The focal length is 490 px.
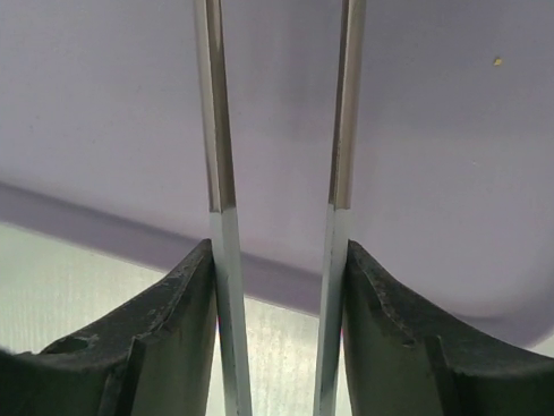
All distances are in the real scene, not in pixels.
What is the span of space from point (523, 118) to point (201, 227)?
12.6cm

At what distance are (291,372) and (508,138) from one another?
13.0 cm

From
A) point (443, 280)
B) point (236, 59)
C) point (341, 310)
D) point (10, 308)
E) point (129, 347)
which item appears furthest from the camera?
point (10, 308)

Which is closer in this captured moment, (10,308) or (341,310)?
(341,310)

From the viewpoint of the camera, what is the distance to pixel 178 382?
0.275ft

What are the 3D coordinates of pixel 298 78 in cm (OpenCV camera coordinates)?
(0.8, -4.6, 17.2)

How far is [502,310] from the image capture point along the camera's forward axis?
193mm

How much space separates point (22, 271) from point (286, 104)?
13.6 centimetres

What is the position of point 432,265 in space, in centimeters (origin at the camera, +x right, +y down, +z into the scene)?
(6.1, 2.2, 19.0)

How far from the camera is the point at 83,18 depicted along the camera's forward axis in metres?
0.172

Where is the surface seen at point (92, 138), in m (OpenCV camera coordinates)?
(-0.071, -0.027, 0.187)

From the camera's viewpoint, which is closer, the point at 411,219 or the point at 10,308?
the point at 411,219

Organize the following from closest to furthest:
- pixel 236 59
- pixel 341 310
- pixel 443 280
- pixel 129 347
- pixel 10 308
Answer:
pixel 129 347, pixel 341 310, pixel 236 59, pixel 443 280, pixel 10 308

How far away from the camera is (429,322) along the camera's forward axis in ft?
0.284

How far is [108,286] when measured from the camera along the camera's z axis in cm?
21.1

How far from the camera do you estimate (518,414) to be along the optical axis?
0.148 feet

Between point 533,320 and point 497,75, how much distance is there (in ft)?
0.324

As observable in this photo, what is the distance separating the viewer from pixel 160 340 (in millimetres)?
76

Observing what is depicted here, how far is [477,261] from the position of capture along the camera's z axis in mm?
187

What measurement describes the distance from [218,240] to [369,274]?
42 mm

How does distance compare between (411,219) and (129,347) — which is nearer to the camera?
(129,347)

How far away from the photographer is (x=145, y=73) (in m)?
0.177

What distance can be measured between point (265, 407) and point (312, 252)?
8.1 cm
